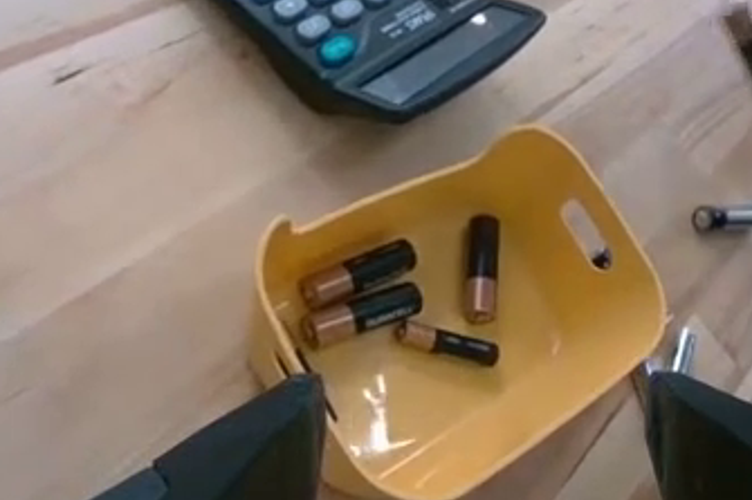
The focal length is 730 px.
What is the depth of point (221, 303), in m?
0.28
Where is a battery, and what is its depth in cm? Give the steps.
Position in the image: (382, 308)
Edges: (305, 335), (419, 293)
Apparent span = √((419 − 305)² + (335 − 293)²) = 121 px
Actual span ≈ 5.0 cm
Distance = focal length × actual span ÷ apparent span = 730 × 5.0 ÷ 121 = 30.2 cm
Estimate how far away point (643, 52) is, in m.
0.46
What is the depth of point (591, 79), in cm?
42.5
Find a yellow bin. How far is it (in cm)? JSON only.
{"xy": [436, 422], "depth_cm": 29.4}
